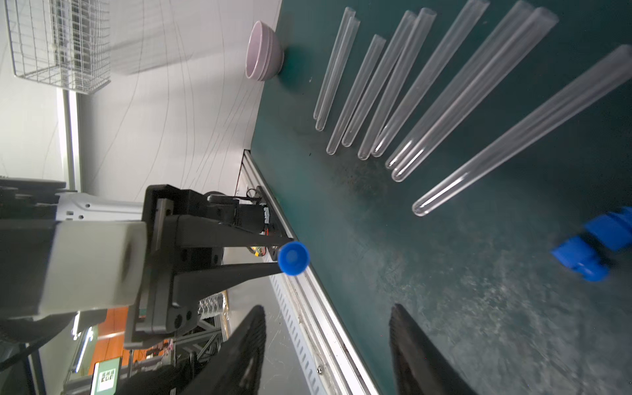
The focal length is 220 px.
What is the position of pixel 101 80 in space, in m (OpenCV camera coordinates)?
(-0.483, -0.226, 0.482)

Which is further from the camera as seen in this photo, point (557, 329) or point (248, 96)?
point (248, 96)

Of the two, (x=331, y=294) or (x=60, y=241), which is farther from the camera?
(x=331, y=294)

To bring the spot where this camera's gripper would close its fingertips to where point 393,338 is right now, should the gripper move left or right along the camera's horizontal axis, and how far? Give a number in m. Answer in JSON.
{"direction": "right", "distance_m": 0.026}

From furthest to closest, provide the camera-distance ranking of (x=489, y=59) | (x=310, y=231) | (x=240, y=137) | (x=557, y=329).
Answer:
1. (x=240, y=137)
2. (x=310, y=231)
3. (x=489, y=59)
4. (x=557, y=329)

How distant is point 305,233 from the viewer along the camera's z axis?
384mm

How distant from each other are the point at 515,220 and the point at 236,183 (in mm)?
753

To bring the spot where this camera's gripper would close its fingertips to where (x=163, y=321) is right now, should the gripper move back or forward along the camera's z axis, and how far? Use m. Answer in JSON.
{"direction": "forward", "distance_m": 0.039}

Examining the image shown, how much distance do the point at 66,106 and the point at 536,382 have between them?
835 mm

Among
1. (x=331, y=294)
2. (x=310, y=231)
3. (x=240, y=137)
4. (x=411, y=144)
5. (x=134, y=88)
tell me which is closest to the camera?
(x=411, y=144)

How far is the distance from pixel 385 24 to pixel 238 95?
496 mm

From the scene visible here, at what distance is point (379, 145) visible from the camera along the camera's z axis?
26.4cm

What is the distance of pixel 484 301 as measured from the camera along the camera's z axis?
0.168m

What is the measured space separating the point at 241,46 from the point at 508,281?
0.710m

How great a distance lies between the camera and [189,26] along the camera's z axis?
53.9 centimetres

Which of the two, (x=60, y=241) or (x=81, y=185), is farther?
(x=81, y=185)

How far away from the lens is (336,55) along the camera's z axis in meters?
0.350

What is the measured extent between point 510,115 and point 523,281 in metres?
0.111

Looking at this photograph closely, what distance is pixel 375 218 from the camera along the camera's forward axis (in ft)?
0.854

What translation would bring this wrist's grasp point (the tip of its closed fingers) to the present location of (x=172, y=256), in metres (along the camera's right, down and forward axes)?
(-0.098, -0.013, 0.047)

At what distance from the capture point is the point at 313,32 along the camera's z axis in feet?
1.375

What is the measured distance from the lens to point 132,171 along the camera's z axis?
614 millimetres

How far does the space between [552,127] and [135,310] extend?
28.7 cm

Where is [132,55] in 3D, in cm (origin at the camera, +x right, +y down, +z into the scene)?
(-44.5, -29.8, 51.5)

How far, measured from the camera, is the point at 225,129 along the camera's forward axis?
670 mm

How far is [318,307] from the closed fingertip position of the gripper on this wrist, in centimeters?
26.1

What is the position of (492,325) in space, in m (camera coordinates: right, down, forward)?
(0.124, 0.091, 0.163)
